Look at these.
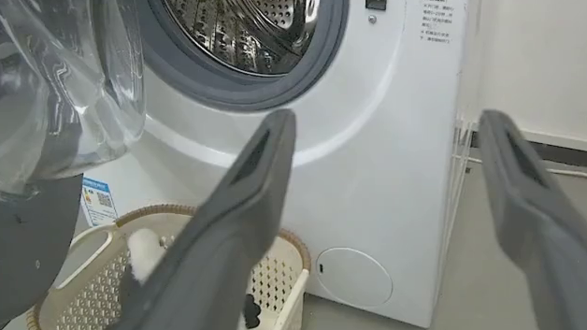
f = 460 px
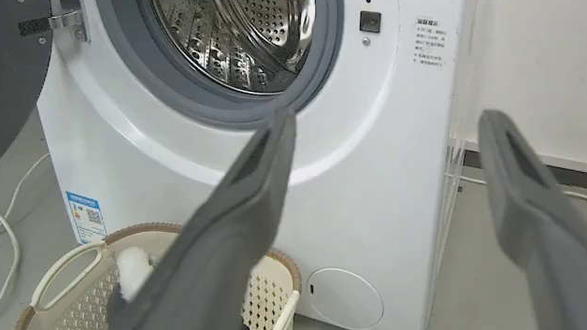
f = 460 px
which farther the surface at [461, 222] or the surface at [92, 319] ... surface at [461, 222]
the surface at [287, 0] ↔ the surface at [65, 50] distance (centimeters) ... 39
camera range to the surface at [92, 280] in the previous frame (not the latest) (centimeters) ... 68
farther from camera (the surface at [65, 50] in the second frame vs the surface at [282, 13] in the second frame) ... surface at [282, 13] in the second frame
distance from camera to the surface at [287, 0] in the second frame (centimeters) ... 87
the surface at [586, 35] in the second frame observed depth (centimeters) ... 79
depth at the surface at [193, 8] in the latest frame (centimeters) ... 78
